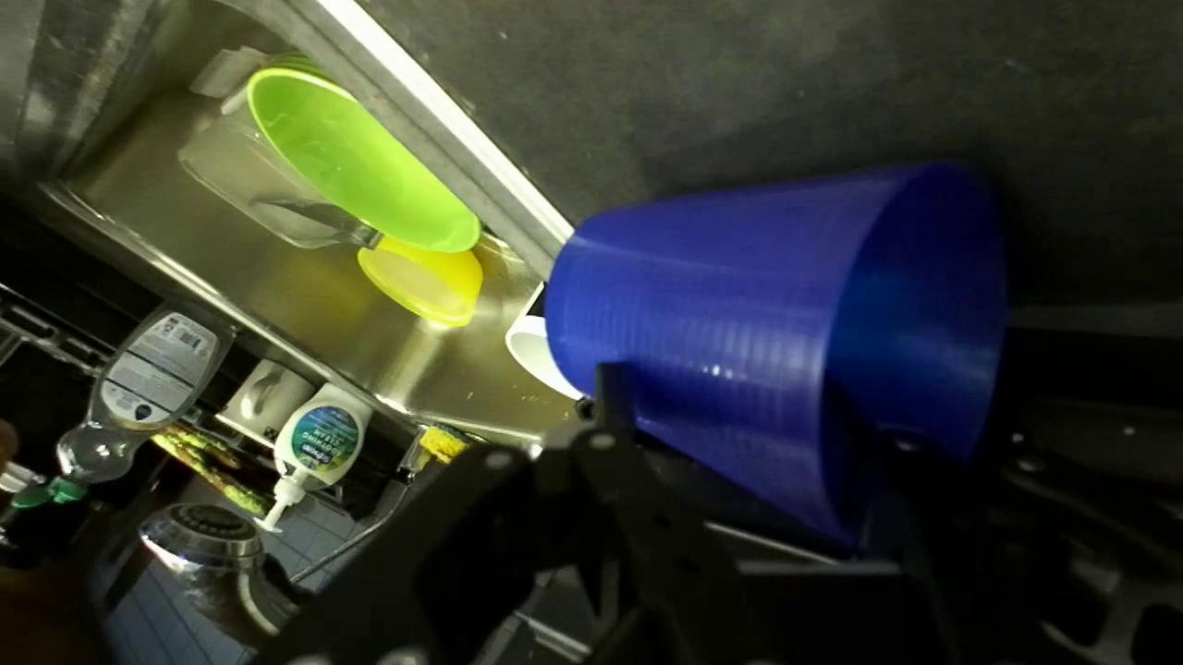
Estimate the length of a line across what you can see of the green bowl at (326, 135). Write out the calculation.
True size ≈ 13.9 cm
Opposite edges: (259, 71), (447, 251)
Size in pixels = sqrt((447 - 259)^2 + (251 - 71)^2) = 260 px
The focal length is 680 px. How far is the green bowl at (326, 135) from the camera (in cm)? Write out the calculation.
Depth = focal length * true size / size in pixels = 680 * 13.9 / 260 = 36.4 cm
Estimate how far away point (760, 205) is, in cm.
15.0
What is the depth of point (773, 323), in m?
0.128
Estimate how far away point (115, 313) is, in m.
0.785
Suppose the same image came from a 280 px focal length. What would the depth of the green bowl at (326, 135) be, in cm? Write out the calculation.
Depth = focal length * true size / size in pixels = 280 * 13.9 / 260 = 15.0 cm
